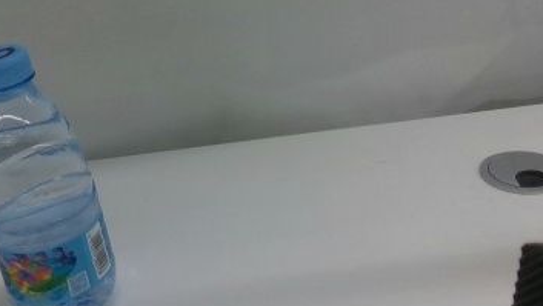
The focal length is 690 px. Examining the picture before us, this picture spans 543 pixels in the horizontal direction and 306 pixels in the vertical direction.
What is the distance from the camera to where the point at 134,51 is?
56.0 centimetres

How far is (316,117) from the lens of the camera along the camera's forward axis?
62.2cm

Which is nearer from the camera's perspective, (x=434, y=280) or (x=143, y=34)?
(x=434, y=280)

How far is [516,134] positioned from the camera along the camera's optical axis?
22.26 inches

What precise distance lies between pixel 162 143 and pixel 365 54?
0.629 feet

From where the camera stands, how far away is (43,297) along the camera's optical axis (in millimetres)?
382

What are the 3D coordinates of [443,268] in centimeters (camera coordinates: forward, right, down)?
(42.9, 10.0, 6.7)

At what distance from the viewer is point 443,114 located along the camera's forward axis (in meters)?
0.650

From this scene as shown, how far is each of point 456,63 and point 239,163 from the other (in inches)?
8.49

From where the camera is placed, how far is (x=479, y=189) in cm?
49.9

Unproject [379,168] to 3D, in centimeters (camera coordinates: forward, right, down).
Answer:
(53.6, 8.0, 1.1)

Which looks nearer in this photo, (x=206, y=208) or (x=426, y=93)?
(x=206, y=208)

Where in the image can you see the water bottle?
(40, 199)

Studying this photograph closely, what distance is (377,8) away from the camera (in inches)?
22.98

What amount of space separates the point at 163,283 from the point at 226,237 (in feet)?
0.190

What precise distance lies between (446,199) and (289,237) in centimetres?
11.2

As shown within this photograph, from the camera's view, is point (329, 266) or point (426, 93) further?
point (426, 93)

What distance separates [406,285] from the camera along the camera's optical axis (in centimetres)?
41.7
